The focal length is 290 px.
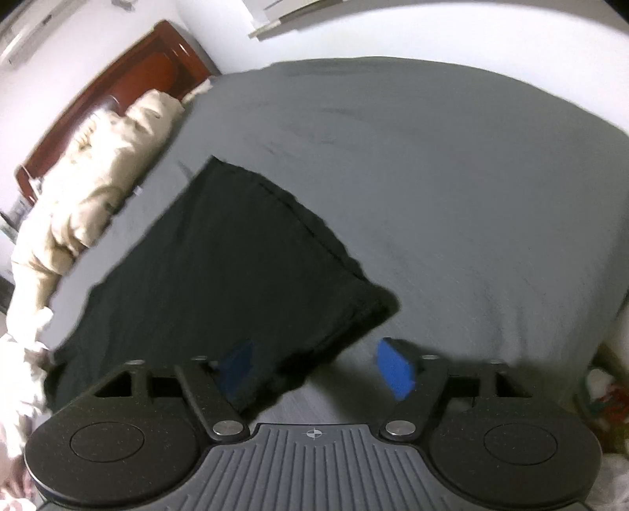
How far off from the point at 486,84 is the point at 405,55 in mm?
200

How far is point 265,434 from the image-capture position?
0.055 m

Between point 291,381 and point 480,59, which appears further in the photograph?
point 480,59

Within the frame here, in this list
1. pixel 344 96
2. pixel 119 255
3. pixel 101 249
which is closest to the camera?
pixel 344 96

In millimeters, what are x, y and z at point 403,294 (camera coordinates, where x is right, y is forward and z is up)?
(55, 176, -14)

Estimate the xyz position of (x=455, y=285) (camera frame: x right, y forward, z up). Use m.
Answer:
(0.084, 0.162, -0.008)

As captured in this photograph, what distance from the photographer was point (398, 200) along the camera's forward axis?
221 mm

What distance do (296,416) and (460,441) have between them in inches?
5.15

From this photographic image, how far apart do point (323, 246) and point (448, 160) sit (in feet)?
0.431

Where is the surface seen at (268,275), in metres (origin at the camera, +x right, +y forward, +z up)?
(-0.037, 0.236, -0.003)

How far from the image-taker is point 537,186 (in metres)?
0.165

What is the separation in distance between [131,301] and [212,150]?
0.334 metres

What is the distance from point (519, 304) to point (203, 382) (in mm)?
160

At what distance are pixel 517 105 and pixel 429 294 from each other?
240 millimetres

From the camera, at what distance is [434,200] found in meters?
0.205

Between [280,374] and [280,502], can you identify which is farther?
[280,374]

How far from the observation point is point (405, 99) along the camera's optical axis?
29.9 cm

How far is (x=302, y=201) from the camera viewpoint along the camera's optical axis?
0.906 ft

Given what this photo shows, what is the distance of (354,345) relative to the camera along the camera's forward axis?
0.171m

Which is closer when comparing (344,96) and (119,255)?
(344,96)

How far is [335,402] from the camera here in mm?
156

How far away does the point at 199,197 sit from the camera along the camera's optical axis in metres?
0.394

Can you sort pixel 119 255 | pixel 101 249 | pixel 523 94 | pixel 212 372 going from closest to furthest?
1. pixel 212 372
2. pixel 523 94
3. pixel 119 255
4. pixel 101 249
